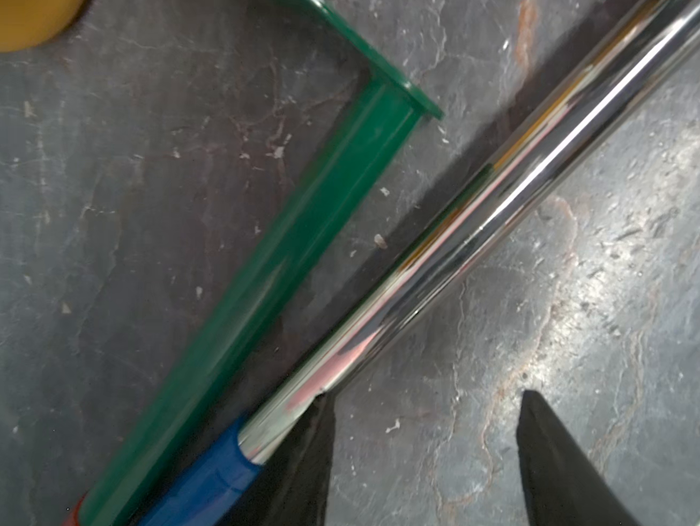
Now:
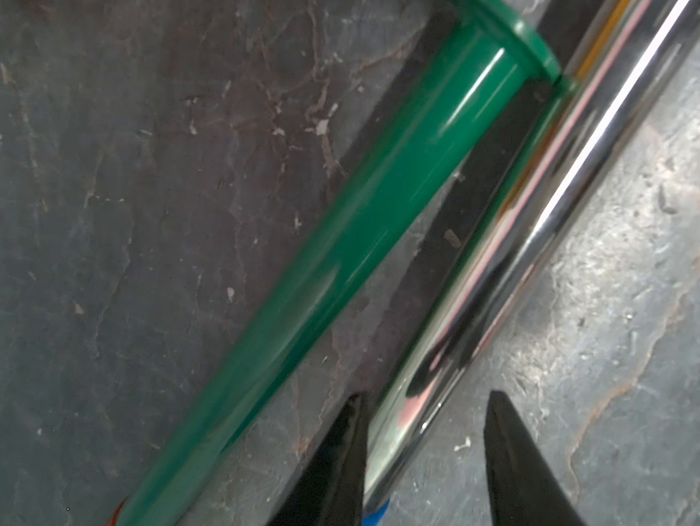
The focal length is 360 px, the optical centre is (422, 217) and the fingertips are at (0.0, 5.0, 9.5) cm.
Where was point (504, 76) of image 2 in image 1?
[404, 116]
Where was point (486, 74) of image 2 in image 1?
[390, 115]
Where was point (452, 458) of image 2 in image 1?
[385, 440]
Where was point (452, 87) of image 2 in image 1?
[367, 124]
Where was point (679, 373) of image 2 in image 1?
[564, 353]
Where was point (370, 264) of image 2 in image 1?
[306, 264]
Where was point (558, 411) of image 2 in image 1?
[470, 391]
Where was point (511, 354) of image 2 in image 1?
[430, 341]
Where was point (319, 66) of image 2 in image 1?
[278, 105]
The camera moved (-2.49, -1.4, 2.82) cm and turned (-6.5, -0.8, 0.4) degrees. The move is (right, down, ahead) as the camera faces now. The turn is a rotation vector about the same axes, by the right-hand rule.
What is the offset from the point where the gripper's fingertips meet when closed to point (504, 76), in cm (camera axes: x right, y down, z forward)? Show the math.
Same point in image 1: (404, 116)
Lens distortion: small
With the camera's turn undone = (404, 116) rotated by (6.5, 0.8, -0.4) degrees = (408, 70)
Disparity in x = 408 - 504 = -96 px
Pixels from centre = 408 - 422 = -14 px
Depth = (focal length × move right - pixels from centre × move ahead) / disparity = (360 × (-2.49) - (-14) × 2.82) / (-96) = (-896.4 - (-39.48)) / (-96) = -856.92 / (-96) = 8.9 cm
Right of the camera ≈ 2.0 cm
Down from the camera ≈ -3.3 cm
Offset = (right, down, depth) - fingertips = (2.0, -3.3, 8.9) - (0.0, 5.0, 9.5) = (2.0, -8.3, -0.6) cm
Between the fingers? no
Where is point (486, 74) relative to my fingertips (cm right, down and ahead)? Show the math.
Same point in image 1: (390, 115)
Lens distortion: small
With the camera's turn undone = (390, 115) rotated by (6.5, 0.8, -0.4) degrees = (393, 70)
Disparity in x = 393 - 486 = -93 px
Pixels from centre = 393 - 422 = -29 px
Depth = (focal length × move right - pixels from centre × move ahead) / disparity = (360 × (-2.49) - (-29) × 2.82) / (-93) = (-896.4 - (-81.78)) / (-93) = -814.62 / (-93) = 8.8 cm
Right of the camera ≈ 1.6 cm
Down from the camera ≈ -3.2 cm
Offset = (right, down, depth) - fingertips = (1.6, -3.2, 8.8) - (0.0, 5.0, 9.5) = (1.6, -8.2, -0.7) cm
Between the fingers? no
